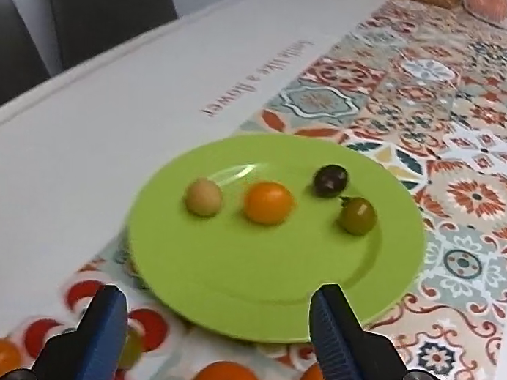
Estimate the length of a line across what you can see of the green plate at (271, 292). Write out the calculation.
Real size ≈ 22.0 cm
Opposite edges: (124, 234), (425, 242)
Size in the image = √((425 − 124)² + (242 − 234)²) = 301 px
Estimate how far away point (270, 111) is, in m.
0.506
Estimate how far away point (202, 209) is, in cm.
34.9
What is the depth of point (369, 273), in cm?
29.3
